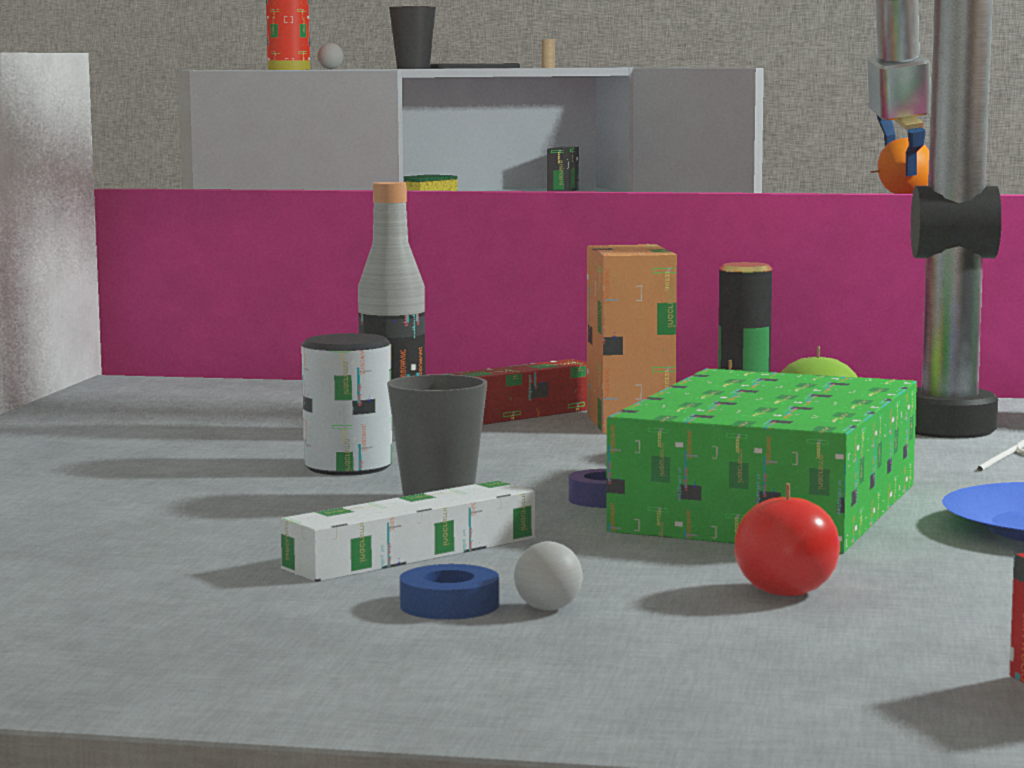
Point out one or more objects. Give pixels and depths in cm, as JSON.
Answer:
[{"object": "ball", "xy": [548, 576], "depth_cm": 119.9}]

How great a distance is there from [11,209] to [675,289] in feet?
2.177

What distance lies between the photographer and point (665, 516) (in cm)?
140.2

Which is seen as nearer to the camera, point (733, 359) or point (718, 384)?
point (718, 384)

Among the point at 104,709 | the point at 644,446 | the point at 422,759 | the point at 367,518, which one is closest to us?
the point at 422,759

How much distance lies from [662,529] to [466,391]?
189 millimetres

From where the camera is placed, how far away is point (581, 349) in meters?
2.095

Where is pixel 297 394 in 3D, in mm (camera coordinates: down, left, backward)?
(11, 221, -2013)

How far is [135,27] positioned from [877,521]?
4377mm

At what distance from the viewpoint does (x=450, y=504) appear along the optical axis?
53.30 inches

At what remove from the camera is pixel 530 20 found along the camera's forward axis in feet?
15.922

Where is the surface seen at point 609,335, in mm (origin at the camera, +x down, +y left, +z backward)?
(-44, -89, -1775)

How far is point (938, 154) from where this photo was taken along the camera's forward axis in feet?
5.714

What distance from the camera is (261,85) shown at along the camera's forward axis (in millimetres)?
2960

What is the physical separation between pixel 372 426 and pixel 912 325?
26.66 inches

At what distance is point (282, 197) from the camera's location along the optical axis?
6.985 feet

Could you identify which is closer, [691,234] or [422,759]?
[422,759]

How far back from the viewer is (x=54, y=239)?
79.72 inches
